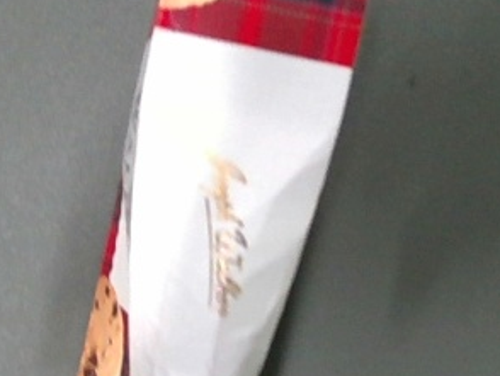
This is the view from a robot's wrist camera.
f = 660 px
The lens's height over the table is 20.9 centimeters.
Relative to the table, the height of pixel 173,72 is 9.2 centimeters.
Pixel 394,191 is 0.0 centimeters above the table.
